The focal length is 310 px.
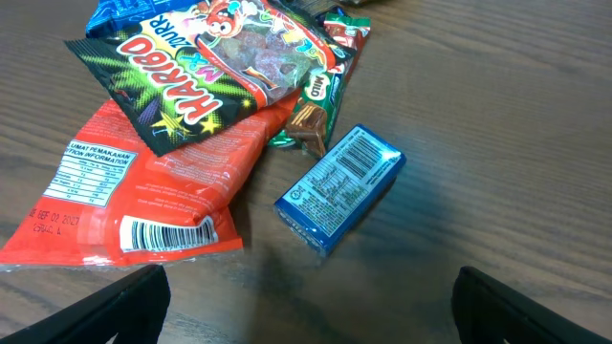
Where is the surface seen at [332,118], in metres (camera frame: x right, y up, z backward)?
(0.016, 0.037, -0.212)

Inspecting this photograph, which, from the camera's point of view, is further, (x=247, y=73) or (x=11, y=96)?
(x=11, y=96)

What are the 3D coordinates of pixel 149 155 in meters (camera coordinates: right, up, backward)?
(-0.080, 0.009, -0.155)

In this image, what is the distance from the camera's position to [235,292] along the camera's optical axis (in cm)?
16.8

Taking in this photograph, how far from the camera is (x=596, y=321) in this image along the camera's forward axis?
0.544 ft

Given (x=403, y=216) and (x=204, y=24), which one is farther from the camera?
(x=204, y=24)

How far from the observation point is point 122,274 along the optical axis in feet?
0.561

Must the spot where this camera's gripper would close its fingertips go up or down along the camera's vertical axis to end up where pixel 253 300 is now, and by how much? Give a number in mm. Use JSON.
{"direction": "down", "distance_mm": 35}

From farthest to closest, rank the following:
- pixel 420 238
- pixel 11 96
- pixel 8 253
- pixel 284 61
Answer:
pixel 11 96 → pixel 284 61 → pixel 420 238 → pixel 8 253

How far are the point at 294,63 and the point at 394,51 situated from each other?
103 mm

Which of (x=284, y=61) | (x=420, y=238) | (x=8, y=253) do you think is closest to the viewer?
(x=8, y=253)

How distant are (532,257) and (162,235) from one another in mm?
204

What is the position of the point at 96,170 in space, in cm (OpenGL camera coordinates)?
(-10.3, 0.1, -15.0)

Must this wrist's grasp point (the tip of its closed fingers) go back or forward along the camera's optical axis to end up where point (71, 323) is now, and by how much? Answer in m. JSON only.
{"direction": "back", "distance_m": 0.035}

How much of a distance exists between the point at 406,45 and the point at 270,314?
9.29 inches

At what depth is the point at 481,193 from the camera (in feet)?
0.657

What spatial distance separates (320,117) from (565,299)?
0.572 feet

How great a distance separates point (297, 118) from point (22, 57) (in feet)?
0.771

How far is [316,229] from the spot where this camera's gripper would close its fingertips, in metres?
0.068

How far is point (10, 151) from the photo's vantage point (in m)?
0.206

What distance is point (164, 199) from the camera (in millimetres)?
145

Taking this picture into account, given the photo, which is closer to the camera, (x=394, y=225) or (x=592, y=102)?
(x=394, y=225)

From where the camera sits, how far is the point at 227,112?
0.180m

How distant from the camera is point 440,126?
225mm

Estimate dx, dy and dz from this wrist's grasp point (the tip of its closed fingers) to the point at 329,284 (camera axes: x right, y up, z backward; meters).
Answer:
(0.013, -0.028, -0.076)

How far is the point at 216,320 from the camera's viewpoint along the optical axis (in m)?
0.162

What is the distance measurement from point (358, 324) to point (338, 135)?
0.394 feet
